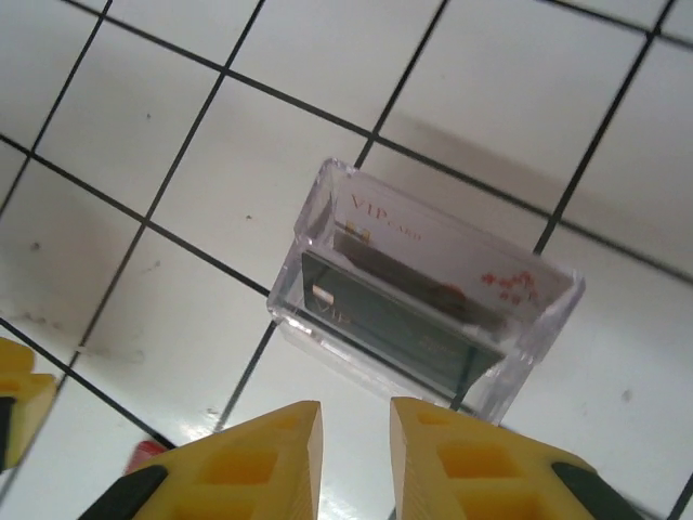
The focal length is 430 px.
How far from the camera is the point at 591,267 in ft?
0.648

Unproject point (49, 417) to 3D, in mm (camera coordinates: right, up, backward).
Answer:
(-176, -91, -252)

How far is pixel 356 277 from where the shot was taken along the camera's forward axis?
165 mm

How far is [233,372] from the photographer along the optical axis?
0.230m

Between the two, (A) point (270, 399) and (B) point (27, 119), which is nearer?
(A) point (270, 399)

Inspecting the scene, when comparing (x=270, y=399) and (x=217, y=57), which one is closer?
(x=270, y=399)

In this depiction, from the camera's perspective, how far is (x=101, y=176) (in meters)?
0.260

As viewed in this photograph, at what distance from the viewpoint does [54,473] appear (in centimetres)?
24.7

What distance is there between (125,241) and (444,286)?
0.621 ft

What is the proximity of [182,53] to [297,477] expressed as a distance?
268 mm

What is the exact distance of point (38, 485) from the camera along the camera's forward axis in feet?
0.815

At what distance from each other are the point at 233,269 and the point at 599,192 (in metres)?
0.188

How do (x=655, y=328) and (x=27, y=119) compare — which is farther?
(x=27, y=119)

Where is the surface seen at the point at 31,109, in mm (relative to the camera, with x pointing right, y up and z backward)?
(-205, 101, -277)

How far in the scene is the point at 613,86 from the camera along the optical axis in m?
0.203

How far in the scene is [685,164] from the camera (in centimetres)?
19.3

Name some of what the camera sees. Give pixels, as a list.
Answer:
- clear tray (309, 314)

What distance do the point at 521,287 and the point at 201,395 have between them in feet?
0.572
